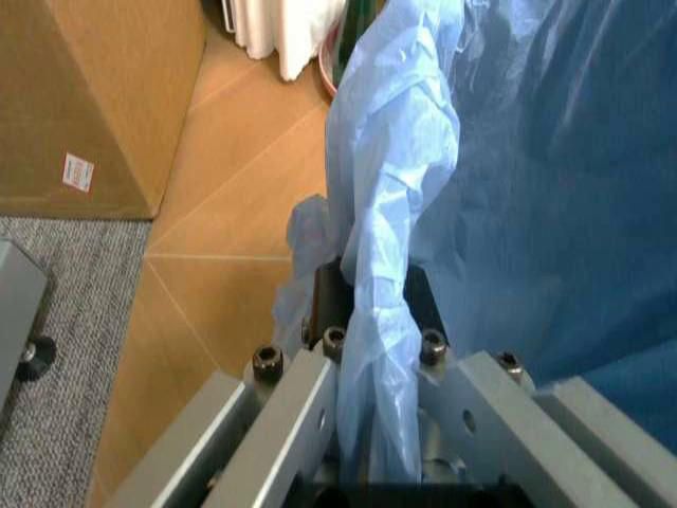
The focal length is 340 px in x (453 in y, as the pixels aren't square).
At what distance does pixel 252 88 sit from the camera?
0.61 meters

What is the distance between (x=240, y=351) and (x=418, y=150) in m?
0.38

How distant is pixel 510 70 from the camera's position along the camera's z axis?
17.9cm

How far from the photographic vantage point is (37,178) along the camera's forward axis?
1.383 feet

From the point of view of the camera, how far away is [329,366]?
8.4 cm

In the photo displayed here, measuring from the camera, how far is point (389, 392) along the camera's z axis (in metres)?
0.08

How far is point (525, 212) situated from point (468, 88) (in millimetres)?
80

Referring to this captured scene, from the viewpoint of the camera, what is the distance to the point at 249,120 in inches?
22.99

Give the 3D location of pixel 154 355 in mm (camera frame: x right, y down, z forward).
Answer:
(-226, 93, 420)

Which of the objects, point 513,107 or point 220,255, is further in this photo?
point 220,255

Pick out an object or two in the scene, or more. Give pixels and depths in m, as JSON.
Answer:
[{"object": "blue bag", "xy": [392, 212], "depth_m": 0.094}]

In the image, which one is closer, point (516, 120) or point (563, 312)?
point (516, 120)

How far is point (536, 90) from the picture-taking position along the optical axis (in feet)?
0.61

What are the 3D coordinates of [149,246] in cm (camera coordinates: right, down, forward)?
(-26.3, -1.0, 47.6)

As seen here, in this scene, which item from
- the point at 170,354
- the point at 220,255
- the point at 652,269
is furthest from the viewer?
the point at 220,255

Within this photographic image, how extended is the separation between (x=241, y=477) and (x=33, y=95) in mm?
438

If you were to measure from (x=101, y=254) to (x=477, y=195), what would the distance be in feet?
1.58

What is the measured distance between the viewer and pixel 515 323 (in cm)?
24.1
